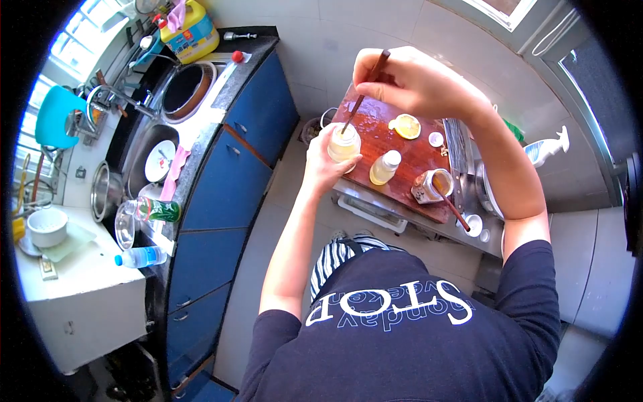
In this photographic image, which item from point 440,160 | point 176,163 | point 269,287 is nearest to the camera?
point 269,287

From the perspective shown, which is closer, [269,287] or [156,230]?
[269,287]

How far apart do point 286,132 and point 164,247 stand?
0.94 meters

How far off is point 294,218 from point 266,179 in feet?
2.94

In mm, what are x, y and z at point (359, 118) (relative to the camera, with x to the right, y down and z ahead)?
(89, -234, 529)

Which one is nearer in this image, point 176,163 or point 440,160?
point 440,160

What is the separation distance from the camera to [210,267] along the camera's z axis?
0.81 meters

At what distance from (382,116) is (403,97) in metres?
0.41

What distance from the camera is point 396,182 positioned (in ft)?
1.68

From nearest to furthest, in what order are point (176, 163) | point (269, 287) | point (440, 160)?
point (269, 287) < point (440, 160) < point (176, 163)

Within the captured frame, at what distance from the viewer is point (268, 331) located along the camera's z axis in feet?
0.81

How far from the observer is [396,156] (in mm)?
371

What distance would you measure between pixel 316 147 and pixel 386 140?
240mm

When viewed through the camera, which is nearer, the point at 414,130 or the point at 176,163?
the point at 414,130

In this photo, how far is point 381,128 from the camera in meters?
0.52

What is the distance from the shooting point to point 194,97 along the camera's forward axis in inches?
21.84

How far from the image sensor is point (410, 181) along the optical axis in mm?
508

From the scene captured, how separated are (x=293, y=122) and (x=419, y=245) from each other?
116.2 cm

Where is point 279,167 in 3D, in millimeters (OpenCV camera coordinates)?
(-310, -241, 1310)

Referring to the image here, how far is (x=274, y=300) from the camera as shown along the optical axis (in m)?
0.31

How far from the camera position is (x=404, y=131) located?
1.655 feet

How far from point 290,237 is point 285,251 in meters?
0.03

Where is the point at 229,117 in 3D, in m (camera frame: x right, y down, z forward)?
(-0.359, -0.315, 0.646)
